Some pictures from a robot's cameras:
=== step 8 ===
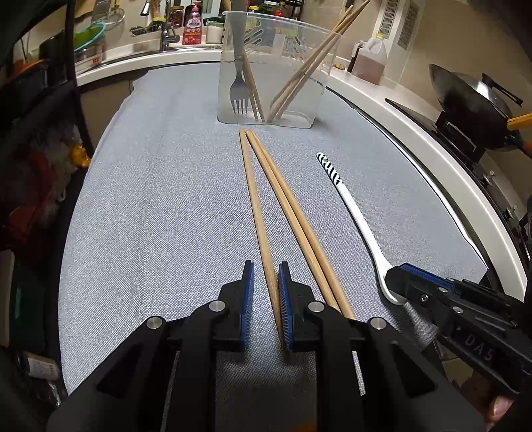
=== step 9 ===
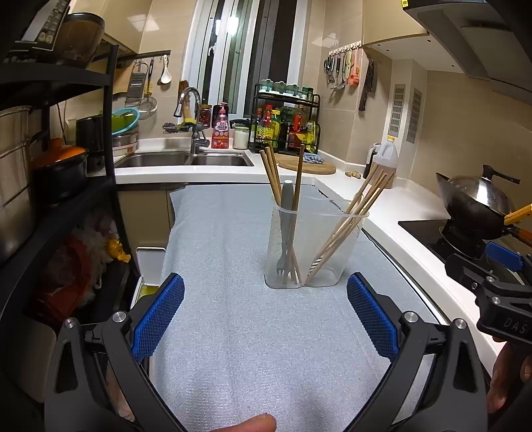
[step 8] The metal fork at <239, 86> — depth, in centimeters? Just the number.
22.3

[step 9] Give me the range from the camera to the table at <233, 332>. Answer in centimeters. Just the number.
25.3

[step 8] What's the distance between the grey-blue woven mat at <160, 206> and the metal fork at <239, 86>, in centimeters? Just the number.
18.2

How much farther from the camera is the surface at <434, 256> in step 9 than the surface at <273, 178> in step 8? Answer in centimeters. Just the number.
18.5

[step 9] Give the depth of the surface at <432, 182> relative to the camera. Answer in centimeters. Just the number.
76.7

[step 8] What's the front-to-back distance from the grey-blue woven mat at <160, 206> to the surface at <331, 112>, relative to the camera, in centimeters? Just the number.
20.6

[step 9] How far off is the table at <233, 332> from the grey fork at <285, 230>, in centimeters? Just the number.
16.8

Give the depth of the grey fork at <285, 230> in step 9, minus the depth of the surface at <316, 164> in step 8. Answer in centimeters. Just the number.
6.9

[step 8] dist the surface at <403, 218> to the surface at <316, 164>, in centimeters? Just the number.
11.9

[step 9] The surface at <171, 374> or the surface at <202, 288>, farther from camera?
surface at <202, 288>

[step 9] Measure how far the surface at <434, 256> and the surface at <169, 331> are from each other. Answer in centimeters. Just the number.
58.2

